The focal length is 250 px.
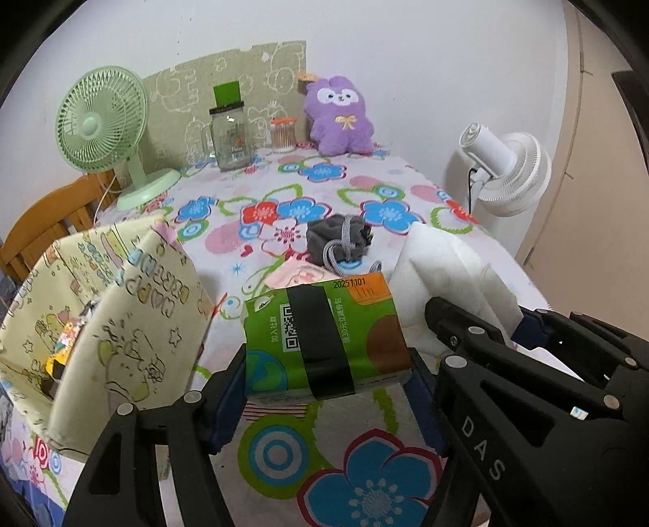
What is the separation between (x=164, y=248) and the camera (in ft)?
0.429

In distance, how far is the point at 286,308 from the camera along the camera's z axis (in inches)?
4.44

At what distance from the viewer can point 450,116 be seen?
1.842ft

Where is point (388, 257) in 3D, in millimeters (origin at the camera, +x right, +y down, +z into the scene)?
(61, -25, 242)

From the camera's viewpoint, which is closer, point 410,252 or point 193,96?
point 410,252

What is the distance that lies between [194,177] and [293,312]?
1.627 ft

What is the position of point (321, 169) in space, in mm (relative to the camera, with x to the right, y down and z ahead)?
(-11, -203, 414)

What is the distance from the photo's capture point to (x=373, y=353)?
0.327 ft

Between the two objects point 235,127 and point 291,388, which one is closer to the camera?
point 291,388

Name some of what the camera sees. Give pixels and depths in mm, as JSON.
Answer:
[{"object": "grey drawstring pouch", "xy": [339, 239], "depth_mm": 220}, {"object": "green tissue pack", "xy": [325, 341], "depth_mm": 103}, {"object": "flowered tablecloth", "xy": [365, 487], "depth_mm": 109}, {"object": "white folded cloth", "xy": [446, 272], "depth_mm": 119}, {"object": "pink packet", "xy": [298, 276], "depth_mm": 216}, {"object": "purple plush toy", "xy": [339, 118], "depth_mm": 429}]

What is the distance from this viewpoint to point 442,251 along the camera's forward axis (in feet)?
0.407

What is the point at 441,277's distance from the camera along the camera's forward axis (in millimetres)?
120

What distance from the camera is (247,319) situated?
112 millimetres

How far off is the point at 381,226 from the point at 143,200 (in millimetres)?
468

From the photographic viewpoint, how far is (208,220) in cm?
31.2

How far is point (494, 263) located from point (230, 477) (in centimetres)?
30.9

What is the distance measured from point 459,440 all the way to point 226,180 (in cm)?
48.6

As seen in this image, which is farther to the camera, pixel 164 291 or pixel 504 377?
pixel 164 291
